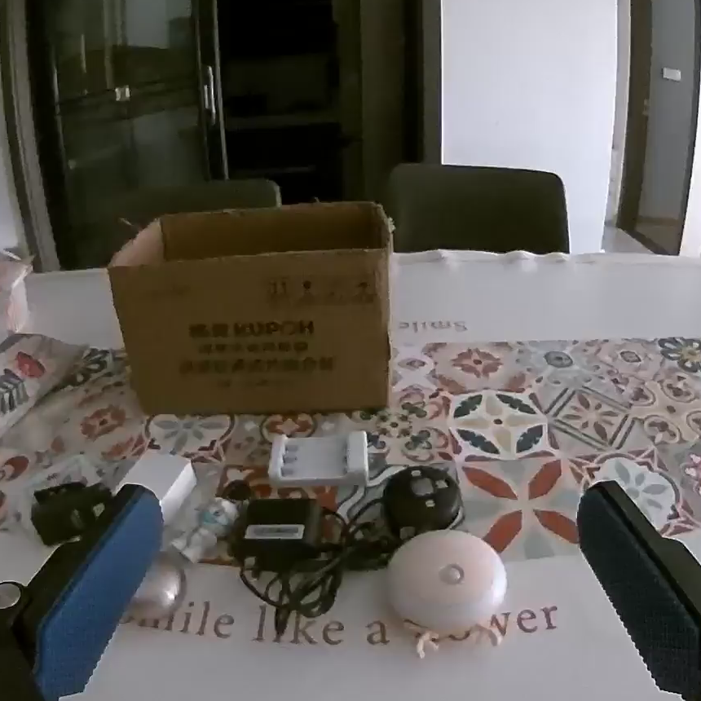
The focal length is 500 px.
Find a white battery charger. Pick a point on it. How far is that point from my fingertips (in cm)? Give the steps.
Where the fingertips would meet: pixel (372, 481), depth: about 12.9 cm
White battery charger: pixel (318, 460), depth: about 37.6 cm
Ahead = object depth - fingertip depth = 37.6 - 12.9 = 24.7 cm
Right of the fingertips: about -3.9 cm
Down from the fingertips: about 5.3 cm
Distance = sqrt(ahead^2 + right^2 + down^2) = sqrt(24.7^2 + (-3.9)^2 + 5.3^2) = 25.6 cm
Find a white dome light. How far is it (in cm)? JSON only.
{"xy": [446, 572], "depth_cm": 25.6}
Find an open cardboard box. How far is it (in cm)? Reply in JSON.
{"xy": [258, 328], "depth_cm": 38.5}
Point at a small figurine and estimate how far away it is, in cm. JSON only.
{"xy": [205, 528], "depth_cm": 30.3}
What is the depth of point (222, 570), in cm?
29.3
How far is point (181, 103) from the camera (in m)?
1.498
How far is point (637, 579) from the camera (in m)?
0.077
